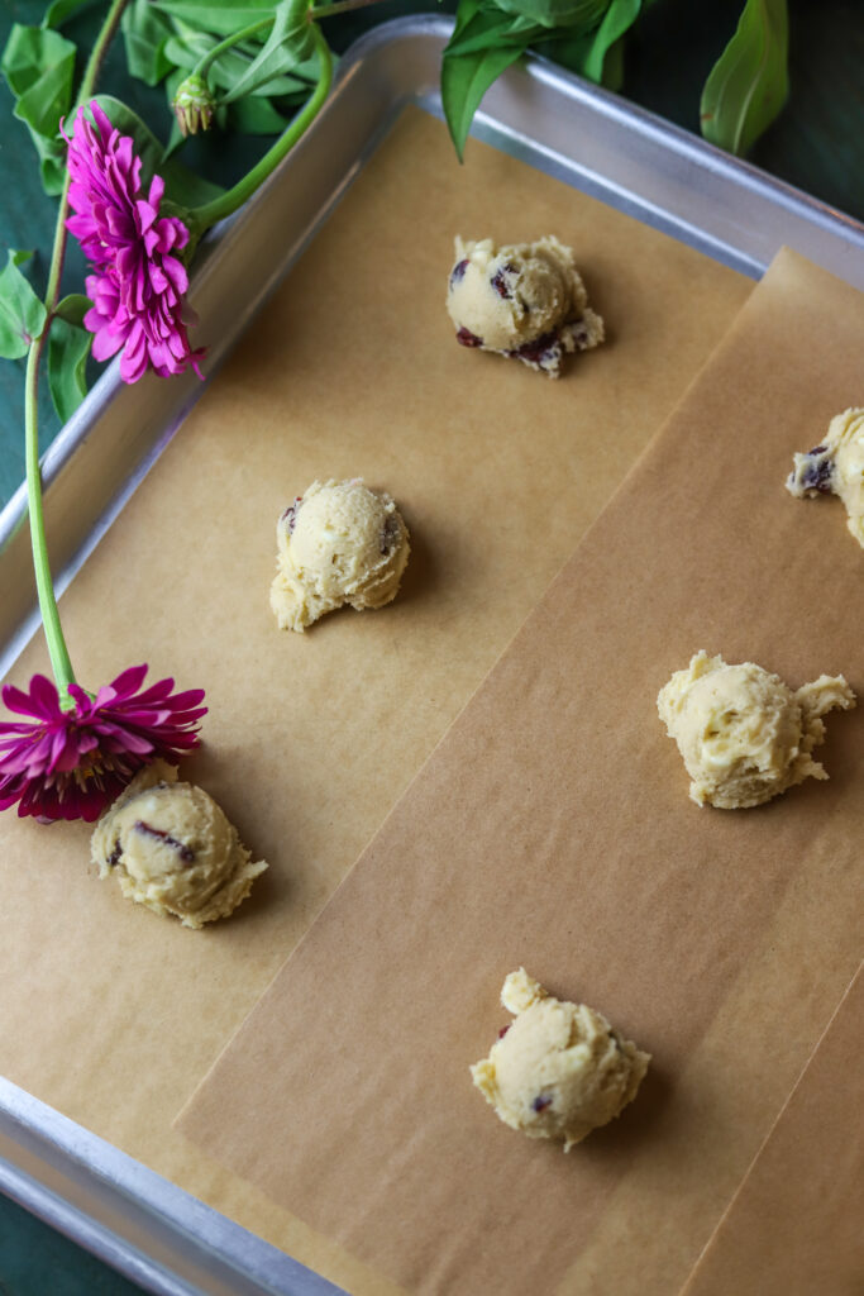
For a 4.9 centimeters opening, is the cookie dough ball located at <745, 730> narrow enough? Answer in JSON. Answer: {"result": true}
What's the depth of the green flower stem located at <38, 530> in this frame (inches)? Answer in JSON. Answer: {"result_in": 18.3}
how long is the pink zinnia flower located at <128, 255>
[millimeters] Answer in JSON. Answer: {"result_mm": 72}
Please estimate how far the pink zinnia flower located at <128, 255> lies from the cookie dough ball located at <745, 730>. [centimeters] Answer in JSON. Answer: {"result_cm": 19.9}
